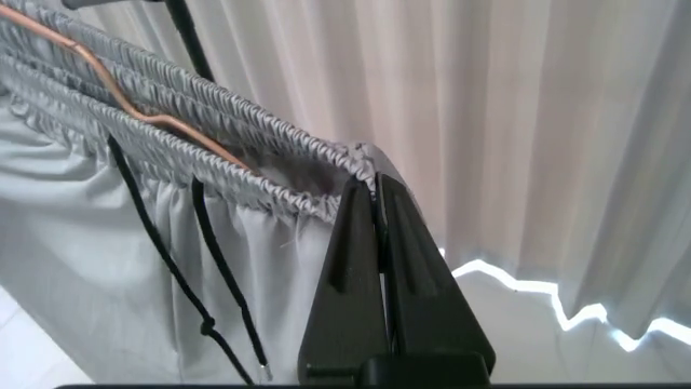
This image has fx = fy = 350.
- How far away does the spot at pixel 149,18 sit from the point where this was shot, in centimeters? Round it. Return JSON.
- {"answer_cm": 158}
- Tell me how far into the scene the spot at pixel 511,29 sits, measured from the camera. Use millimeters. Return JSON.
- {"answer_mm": 828}
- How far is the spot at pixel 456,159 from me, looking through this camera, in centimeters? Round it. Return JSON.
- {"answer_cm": 110}
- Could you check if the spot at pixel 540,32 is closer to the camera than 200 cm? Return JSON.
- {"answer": true}
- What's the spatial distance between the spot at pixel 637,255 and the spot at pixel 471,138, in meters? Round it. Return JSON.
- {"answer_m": 0.53}
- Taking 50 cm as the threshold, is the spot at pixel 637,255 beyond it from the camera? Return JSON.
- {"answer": true}
